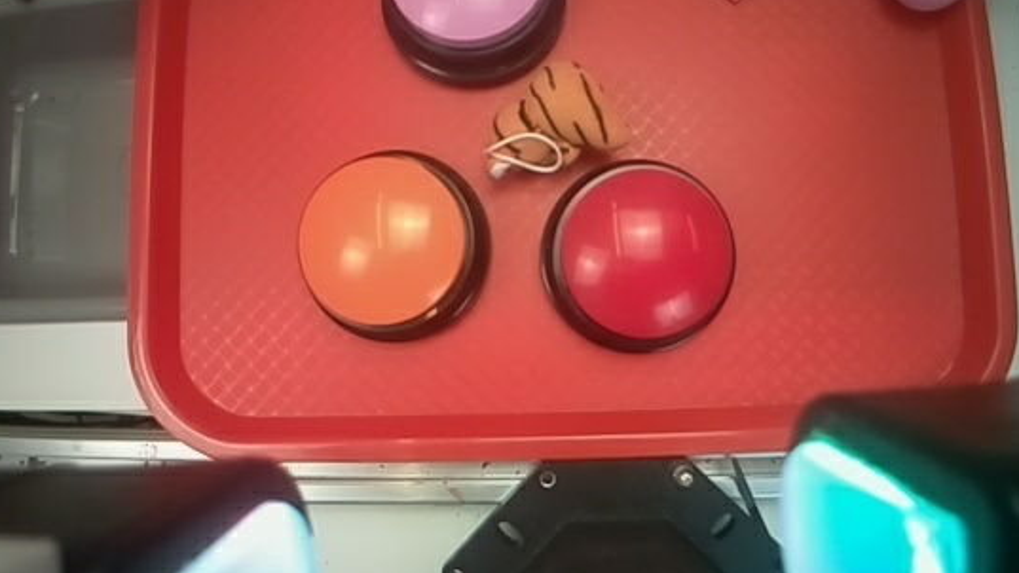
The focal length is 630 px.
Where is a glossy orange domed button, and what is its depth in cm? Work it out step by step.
Pixel: (386, 241)
Edges: (391, 152), (391, 340)
Apparent span = 340 - 152 = 188 px
Actual span ~ 8.1 cm
Depth = focal length * actual span / apparent span = 630 * 8.1 / 188 = 27.1 cm
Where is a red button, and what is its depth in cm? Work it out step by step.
Pixel: (642, 249)
Edges: (552, 294), (728, 219)
Apparent span = sqrt((728 - 552)**2 + (294 - 219)**2) = 191 px
Actual span ~ 8.4 cm
Depth = focal length * actual span / apparent span = 630 * 8.4 / 191 = 27.7 cm
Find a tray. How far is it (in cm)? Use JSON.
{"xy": [892, 319], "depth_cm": 29.7}
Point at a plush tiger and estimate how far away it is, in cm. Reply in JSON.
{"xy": [564, 114], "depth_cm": 25.6}
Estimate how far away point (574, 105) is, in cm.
25.5
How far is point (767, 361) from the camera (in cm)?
29.3
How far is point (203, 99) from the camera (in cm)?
29.7
